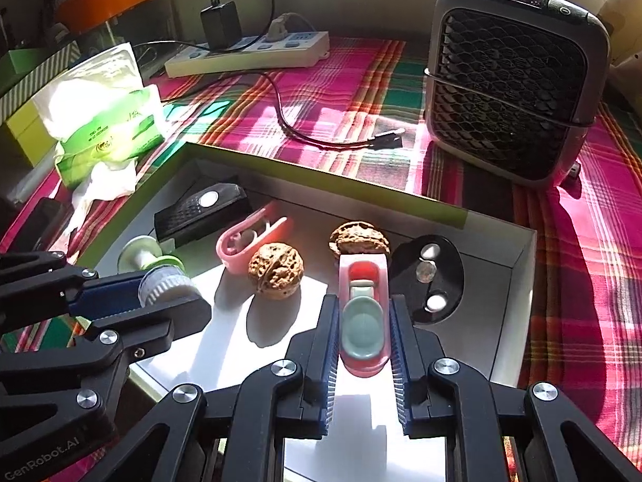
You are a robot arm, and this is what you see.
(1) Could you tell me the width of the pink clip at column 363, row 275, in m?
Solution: About 0.017 meters.
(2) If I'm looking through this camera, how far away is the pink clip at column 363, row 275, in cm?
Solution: It's about 12.1 centimeters away.
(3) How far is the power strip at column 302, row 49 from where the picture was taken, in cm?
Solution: Depth: 34.5 centimeters.
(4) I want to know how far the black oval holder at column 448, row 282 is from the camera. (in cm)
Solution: The black oval holder at column 448, row 282 sits about 14.5 centimeters away.
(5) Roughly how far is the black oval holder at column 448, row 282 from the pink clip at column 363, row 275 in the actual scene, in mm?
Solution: Approximately 47 millimeters.
